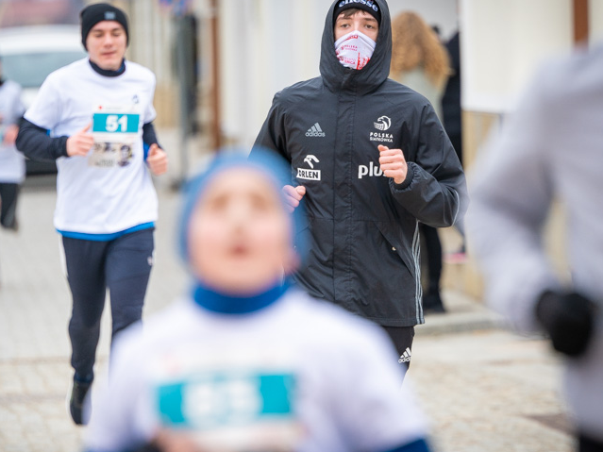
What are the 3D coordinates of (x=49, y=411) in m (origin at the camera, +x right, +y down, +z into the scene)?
(-1.37, 1.01, 7.47)

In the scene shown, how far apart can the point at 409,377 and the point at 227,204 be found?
19.2 feet

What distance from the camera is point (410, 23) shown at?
386 inches

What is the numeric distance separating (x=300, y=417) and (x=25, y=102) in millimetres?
17650

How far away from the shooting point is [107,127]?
6.62 metres

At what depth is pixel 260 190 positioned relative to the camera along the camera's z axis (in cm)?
232

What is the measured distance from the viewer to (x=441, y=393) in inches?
301

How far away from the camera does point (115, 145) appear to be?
6.67m

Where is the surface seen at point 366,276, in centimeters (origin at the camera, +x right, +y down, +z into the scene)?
(24, 19, 506)

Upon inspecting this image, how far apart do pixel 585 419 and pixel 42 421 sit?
16.5 ft

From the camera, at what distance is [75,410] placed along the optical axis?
6.77 metres

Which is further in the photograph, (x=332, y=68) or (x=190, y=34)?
(x=190, y=34)

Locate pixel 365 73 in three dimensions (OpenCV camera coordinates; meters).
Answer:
(0.24, -0.57, 5.13)

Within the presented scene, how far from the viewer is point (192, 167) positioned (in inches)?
936

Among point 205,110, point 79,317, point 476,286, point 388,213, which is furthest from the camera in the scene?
point 205,110

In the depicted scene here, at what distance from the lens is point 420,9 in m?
14.4

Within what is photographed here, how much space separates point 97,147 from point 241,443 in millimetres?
4584

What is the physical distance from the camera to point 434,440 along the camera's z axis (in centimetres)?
657

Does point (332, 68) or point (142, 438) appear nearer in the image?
point (142, 438)

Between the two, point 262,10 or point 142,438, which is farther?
point 262,10

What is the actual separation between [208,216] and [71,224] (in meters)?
4.36

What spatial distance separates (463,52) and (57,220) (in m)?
5.17

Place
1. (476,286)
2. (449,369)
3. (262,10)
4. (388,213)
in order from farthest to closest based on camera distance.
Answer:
(262,10) → (476,286) → (449,369) → (388,213)
